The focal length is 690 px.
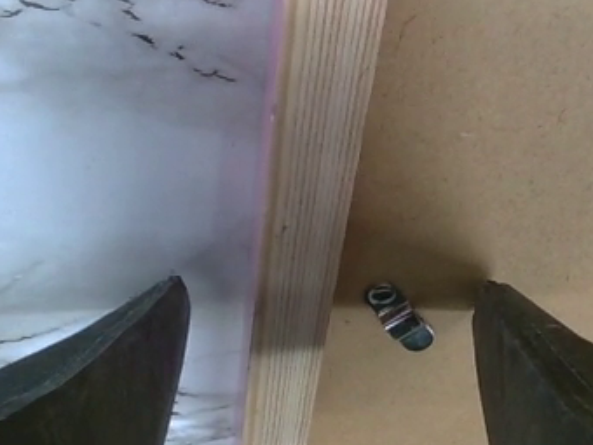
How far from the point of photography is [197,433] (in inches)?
7.36

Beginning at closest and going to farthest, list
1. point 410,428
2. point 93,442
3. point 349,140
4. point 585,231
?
1. point 93,442
2. point 349,140
3. point 585,231
4. point 410,428

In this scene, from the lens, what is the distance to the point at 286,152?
4.91 inches

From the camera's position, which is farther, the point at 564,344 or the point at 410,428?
the point at 410,428

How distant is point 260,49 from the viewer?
0.407ft

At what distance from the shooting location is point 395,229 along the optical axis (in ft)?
0.47

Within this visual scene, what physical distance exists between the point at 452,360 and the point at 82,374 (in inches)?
3.85

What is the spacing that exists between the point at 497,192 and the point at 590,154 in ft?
0.07

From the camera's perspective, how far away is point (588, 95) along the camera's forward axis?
129mm

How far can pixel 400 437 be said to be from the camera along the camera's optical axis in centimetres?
18.0

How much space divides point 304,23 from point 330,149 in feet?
0.08

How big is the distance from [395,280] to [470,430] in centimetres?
5.9

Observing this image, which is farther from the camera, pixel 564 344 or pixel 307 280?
pixel 307 280

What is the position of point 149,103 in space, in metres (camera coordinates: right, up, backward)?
(-0.027, 0.022, -0.129)

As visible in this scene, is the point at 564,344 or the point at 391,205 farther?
the point at 391,205

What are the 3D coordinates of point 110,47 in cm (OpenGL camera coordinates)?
(-3.2, 3.0, -12.2)

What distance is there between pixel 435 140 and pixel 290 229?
0.03 metres

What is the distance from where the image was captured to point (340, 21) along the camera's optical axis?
0.369 feet

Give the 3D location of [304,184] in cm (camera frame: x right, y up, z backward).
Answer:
(0.2, 0.7, -12.8)

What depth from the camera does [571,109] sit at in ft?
0.43

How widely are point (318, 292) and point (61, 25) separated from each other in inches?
2.71

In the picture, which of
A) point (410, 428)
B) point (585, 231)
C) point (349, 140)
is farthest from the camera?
point (410, 428)

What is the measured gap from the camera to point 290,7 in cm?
11.2
